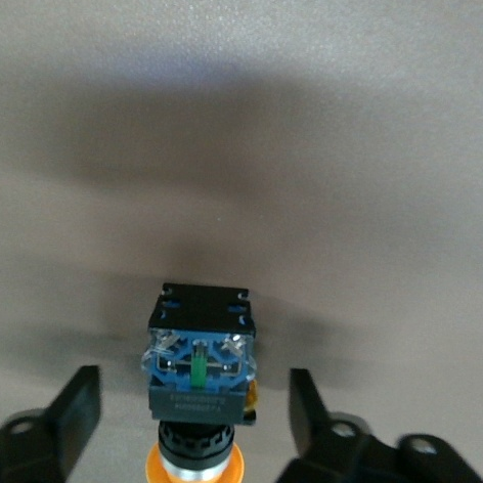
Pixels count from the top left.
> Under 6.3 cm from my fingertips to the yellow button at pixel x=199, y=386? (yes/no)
yes
